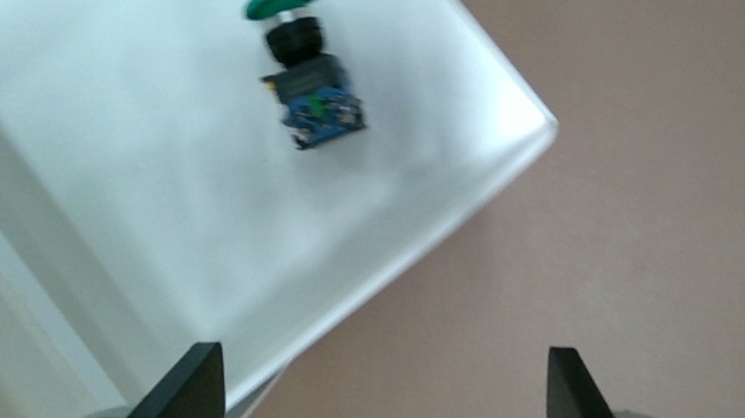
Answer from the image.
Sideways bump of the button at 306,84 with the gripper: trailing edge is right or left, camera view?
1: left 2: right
2
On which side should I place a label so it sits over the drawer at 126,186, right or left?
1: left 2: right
1
